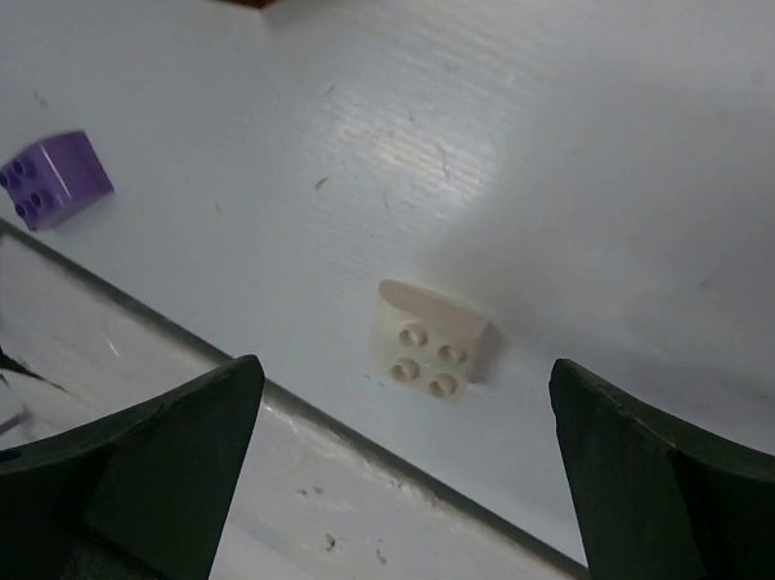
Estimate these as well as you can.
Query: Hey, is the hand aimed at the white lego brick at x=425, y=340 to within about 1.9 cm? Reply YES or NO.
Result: NO
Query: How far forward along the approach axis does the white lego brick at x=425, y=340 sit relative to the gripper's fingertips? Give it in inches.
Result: 1.5 in
